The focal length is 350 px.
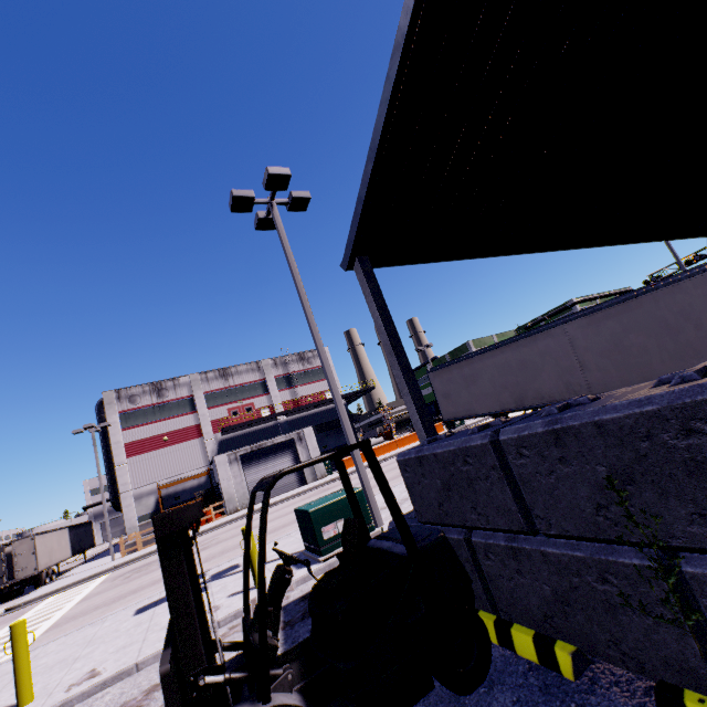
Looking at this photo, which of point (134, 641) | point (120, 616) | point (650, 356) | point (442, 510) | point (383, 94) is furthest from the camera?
point (650, 356)

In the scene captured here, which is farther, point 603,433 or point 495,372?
point 495,372

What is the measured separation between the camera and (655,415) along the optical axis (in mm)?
2205

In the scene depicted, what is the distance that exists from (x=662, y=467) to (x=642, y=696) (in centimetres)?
162

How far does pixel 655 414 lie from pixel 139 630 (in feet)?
31.6

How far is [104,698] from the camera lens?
16.9 feet

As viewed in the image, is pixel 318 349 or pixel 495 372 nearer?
pixel 318 349

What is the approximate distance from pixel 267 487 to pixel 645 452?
2.75 meters

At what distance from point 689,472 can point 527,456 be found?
43.7 inches

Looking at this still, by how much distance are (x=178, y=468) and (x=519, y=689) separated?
3888 centimetres

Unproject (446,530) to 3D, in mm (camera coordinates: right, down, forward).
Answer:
(1155, 2194, 4375)

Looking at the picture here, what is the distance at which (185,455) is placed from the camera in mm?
36188

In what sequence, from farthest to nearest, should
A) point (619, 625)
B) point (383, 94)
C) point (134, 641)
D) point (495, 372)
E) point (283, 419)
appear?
point (283, 419)
point (495, 372)
point (134, 641)
point (383, 94)
point (619, 625)

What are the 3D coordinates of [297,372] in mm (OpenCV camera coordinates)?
(-6963, 2413, 44125)

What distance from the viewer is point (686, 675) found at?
2.33 m

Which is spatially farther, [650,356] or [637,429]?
[650,356]

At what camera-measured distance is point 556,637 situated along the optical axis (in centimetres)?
319

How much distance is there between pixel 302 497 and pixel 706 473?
83.8ft

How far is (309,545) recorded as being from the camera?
8.13 meters

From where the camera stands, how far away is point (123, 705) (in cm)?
477

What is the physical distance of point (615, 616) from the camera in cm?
268

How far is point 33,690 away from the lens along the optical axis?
237 inches

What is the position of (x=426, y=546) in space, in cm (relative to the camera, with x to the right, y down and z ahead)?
(67, 177, 324)
